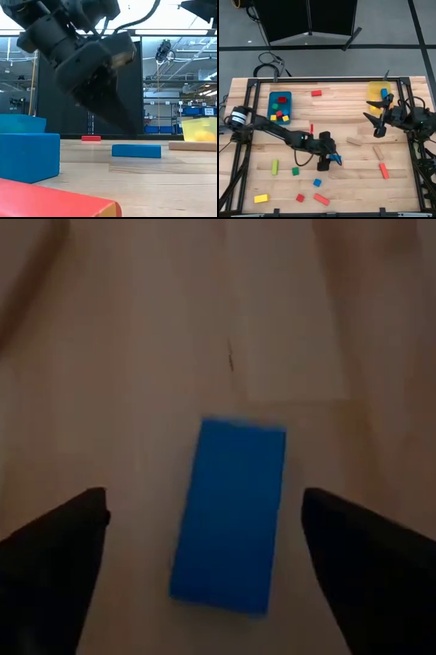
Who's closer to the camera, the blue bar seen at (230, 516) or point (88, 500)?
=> Going with point (88, 500).
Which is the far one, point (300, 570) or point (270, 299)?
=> The more distant is point (270, 299).
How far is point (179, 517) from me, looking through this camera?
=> Around 13.7 centimetres.
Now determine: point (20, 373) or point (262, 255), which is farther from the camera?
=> Point (262, 255), by depth.
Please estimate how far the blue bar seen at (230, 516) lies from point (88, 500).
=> Estimated: 4.9 centimetres.
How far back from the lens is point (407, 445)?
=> Somewhere near 15.8 centimetres.
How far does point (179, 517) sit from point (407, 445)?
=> They're about 9.2 centimetres apart.
